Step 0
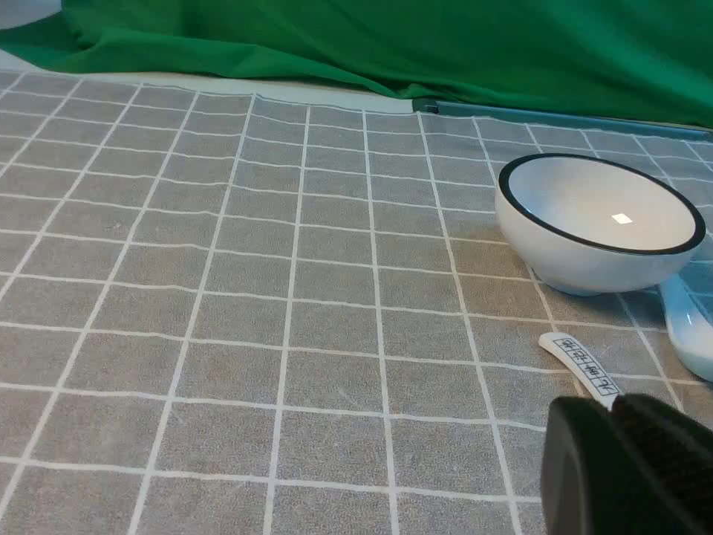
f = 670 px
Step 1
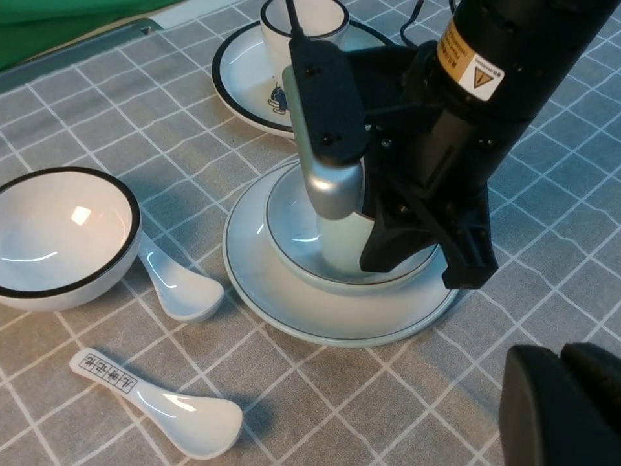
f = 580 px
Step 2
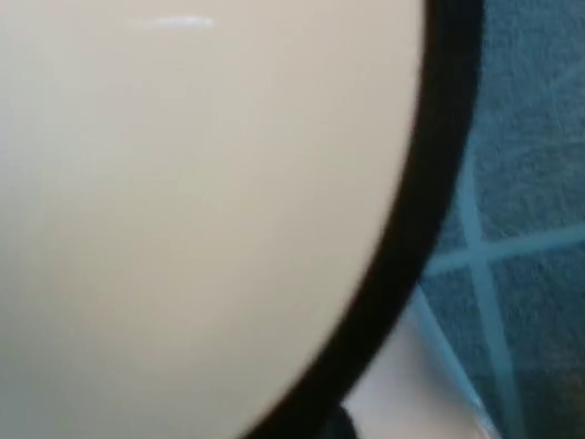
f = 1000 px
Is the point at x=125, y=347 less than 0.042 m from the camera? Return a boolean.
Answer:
false
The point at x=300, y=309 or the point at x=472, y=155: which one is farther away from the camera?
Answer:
The point at x=472, y=155, by depth.
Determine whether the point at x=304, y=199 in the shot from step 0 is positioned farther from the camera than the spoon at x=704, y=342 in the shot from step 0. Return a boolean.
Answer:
true
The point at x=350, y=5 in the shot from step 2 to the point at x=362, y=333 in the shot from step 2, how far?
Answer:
About 0.028 m.
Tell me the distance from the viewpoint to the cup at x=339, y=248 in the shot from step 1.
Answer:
The cup at x=339, y=248 in the shot from step 1 sits about 0.386 m away.
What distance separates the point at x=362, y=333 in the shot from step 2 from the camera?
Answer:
0.089 m from the camera.
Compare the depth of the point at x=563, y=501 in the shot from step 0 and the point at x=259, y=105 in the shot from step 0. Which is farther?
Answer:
The point at x=259, y=105 in the shot from step 0 is the farther one.
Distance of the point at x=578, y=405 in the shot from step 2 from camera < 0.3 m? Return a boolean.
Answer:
true
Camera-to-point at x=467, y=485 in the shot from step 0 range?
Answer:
That's 0.270 m.
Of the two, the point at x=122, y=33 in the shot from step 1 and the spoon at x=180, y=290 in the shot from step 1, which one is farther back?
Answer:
The point at x=122, y=33 in the shot from step 1 sits farther back.
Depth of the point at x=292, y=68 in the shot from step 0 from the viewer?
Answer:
0.610 m, roughly.
